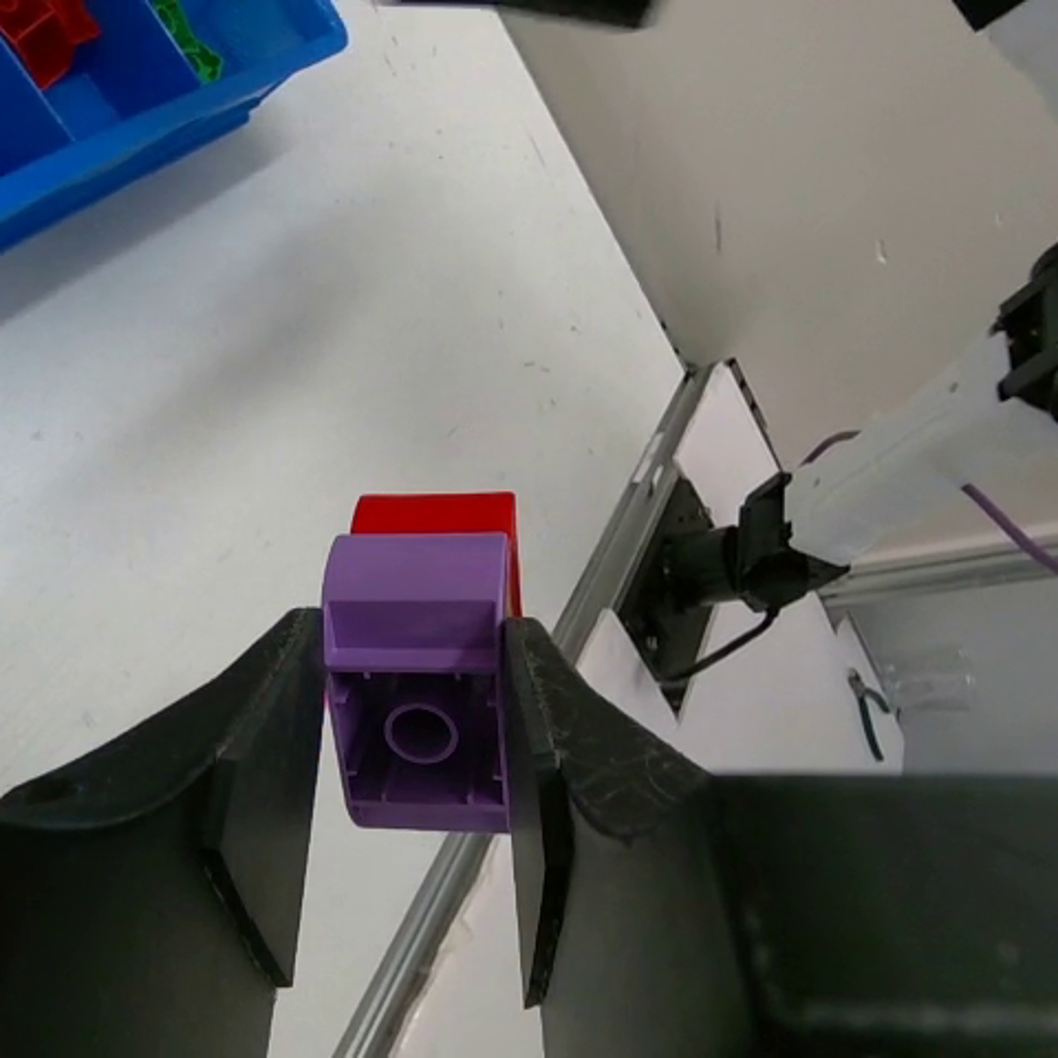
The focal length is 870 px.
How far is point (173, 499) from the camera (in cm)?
40.9
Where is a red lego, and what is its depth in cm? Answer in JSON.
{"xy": [450, 512], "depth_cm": 16.9}
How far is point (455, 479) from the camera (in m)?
0.565
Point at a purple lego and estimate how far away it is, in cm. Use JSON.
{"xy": [415, 605], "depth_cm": 14.6}
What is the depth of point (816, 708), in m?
0.940
